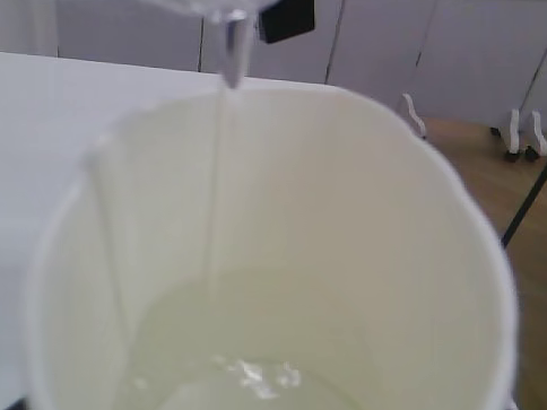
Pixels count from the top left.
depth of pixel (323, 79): 1.8 m
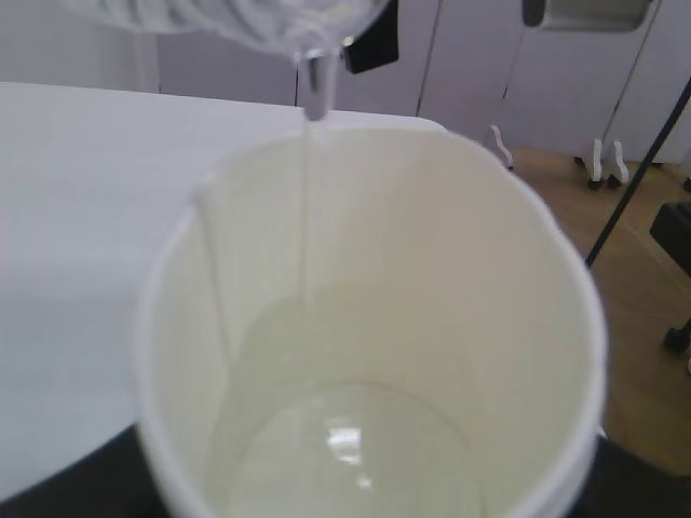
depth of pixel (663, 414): 1.2 m
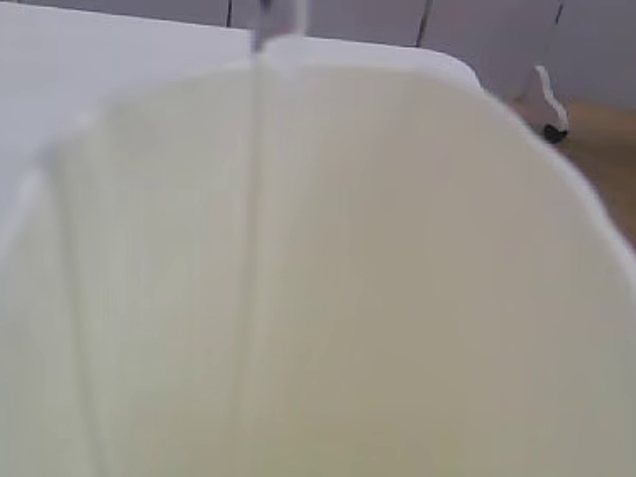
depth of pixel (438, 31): 1.8 m
